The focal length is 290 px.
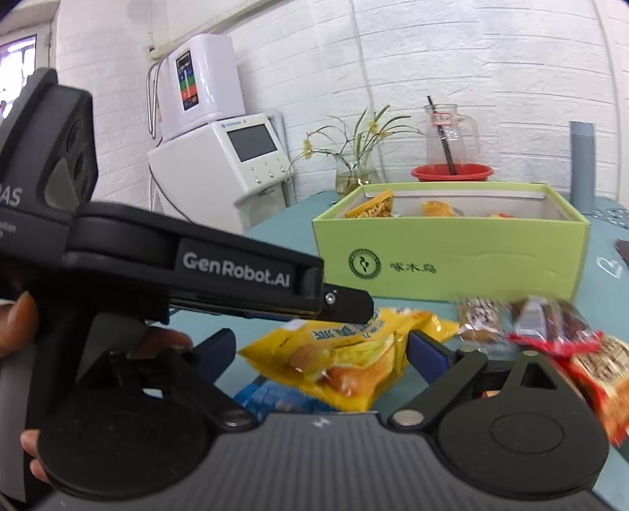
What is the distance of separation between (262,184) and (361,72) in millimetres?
412

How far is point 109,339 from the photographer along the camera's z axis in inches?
3.59

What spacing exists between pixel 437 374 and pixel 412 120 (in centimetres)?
71.5

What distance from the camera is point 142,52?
2.571 feet

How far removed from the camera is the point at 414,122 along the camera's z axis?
66.2 centimetres

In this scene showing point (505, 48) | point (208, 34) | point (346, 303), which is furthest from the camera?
point (208, 34)

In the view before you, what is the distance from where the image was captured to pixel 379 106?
684 mm

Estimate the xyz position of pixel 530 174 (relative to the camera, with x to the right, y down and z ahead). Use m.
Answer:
(0.506, -0.213, 0.567)

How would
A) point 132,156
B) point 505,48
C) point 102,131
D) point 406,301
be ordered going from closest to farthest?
point 406,301
point 505,48
point 102,131
point 132,156

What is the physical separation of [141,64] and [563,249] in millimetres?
1370

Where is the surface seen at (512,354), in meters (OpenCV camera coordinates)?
(0.151, 0.075, 0.192)

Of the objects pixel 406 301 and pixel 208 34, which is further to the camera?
pixel 208 34

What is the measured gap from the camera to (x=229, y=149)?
69.5 centimetres

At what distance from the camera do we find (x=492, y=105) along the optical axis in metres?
0.543

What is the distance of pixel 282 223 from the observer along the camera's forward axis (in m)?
0.642

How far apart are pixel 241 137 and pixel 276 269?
0.756 meters

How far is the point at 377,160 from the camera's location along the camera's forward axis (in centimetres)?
76.3

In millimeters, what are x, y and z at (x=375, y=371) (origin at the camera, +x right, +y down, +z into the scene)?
(24, 51, 128)

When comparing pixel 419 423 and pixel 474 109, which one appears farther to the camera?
pixel 474 109

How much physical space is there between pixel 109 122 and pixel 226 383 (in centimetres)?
107.4

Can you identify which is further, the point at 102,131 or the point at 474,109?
the point at 102,131

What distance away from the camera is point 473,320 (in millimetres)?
209

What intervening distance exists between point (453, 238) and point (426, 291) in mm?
65
